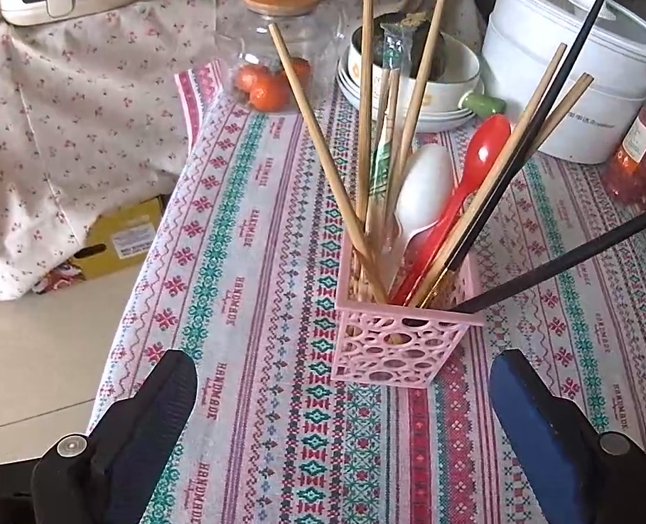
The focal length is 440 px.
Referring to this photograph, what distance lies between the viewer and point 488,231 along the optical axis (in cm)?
39.1

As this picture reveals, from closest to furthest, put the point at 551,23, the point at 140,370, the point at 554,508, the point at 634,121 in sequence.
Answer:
the point at 554,508 < the point at 140,370 < the point at 551,23 < the point at 634,121

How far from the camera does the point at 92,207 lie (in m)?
0.56

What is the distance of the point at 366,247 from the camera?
243mm

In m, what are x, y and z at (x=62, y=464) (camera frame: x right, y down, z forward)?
(-0.051, 0.040, 0.068)

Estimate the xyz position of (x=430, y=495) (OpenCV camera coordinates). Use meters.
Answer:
(0.067, 0.151, 0.245)

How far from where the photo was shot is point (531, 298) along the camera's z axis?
1.139 feet

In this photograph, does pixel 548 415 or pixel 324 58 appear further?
pixel 324 58

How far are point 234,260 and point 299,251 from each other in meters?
0.05

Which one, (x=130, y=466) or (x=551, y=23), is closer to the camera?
(x=130, y=466)

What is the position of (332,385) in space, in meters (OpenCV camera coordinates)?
(0.006, 0.086, 0.293)

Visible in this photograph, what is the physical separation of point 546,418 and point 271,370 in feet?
0.76

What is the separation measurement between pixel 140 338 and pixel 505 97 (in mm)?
452

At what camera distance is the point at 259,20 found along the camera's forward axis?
40.5 cm

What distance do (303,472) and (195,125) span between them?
48.7 centimetres

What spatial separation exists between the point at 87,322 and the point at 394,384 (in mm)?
559

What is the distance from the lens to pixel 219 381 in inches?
11.22

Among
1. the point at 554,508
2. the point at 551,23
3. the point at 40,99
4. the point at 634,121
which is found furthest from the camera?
the point at 40,99

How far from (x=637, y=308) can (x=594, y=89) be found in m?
0.23

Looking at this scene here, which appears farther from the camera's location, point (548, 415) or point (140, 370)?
point (140, 370)

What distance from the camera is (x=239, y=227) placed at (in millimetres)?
367

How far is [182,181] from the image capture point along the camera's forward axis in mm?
398

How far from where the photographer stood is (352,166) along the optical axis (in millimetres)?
428
